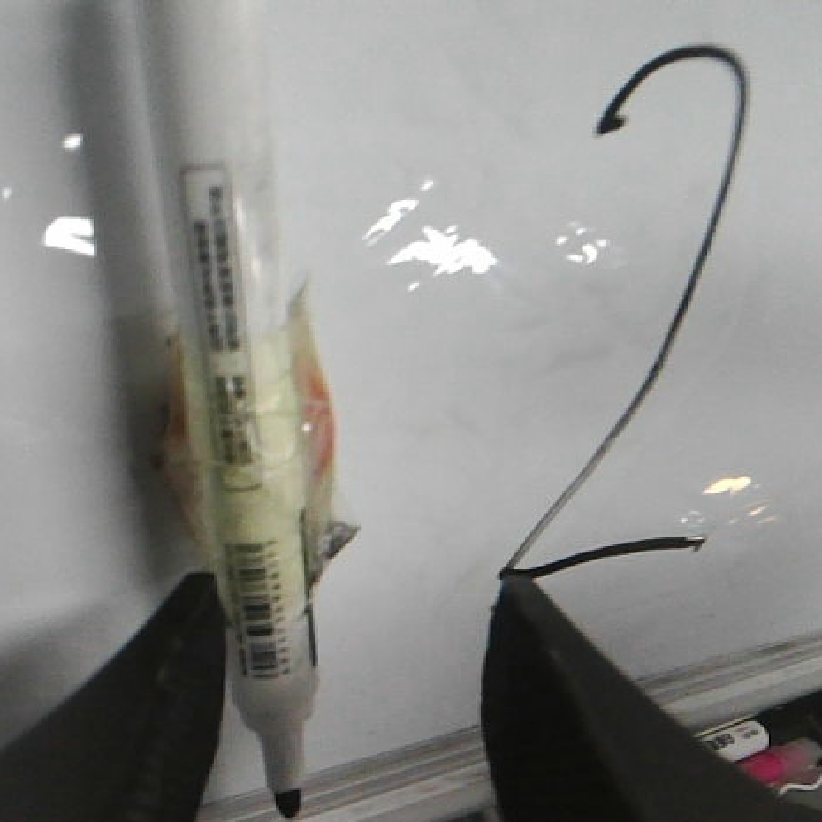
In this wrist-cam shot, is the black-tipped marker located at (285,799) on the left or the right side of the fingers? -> Left.
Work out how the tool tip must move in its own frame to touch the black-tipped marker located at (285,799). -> 1.4 cm left, 5.8 cm down, 3.0 cm forward.
